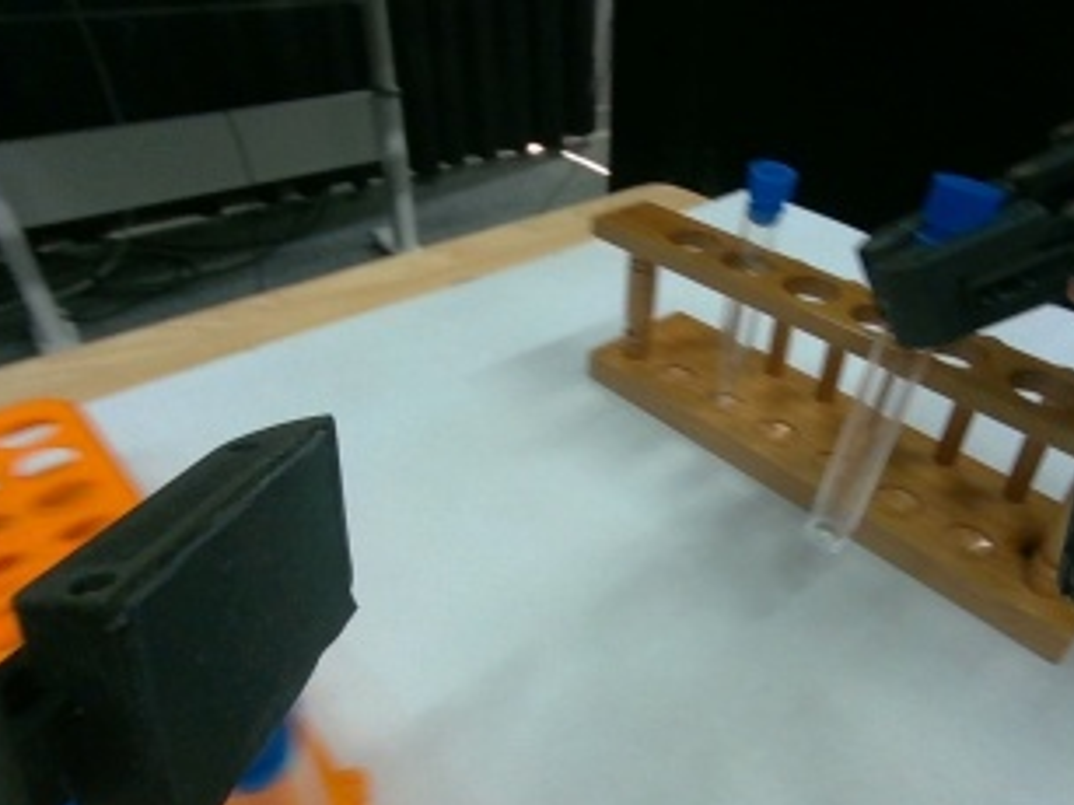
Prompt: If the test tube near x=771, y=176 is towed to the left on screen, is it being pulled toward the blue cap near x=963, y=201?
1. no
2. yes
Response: 1. no

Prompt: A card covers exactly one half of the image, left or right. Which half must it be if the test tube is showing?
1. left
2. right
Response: 1. left

